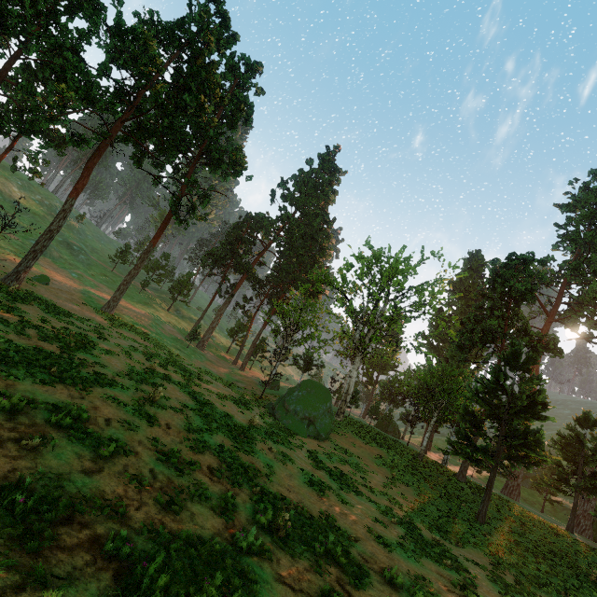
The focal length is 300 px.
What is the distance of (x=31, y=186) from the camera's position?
61.5 metres

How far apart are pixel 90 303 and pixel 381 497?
1361 inches

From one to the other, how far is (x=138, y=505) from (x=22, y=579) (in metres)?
3.58

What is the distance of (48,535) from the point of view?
17.7ft

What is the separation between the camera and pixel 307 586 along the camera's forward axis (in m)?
8.16

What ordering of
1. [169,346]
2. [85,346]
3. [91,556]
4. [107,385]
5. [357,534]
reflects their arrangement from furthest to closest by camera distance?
[169,346] > [85,346] > [107,385] > [357,534] > [91,556]

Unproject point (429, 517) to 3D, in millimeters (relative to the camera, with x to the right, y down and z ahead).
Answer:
(8884, 14828, 20234)

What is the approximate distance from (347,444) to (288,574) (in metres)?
22.0

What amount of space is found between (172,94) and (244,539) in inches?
1576

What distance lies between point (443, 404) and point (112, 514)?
1256 inches

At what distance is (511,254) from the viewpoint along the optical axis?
3188 cm

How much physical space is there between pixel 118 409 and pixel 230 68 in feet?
140

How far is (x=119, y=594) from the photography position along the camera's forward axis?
16.1 ft

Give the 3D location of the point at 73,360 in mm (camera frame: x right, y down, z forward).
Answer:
(-11214, 3088, 14859)

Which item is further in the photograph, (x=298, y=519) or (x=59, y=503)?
(x=298, y=519)

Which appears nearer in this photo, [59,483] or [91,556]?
[91,556]

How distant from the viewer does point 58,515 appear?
598 cm

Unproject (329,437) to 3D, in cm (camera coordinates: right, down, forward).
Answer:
(301, 1345, 2880)

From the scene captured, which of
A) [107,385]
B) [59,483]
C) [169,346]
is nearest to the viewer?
[59,483]

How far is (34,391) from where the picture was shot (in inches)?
409

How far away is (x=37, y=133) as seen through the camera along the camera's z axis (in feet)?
81.1

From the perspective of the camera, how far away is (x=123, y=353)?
21.4m

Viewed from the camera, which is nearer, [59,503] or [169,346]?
[59,503]
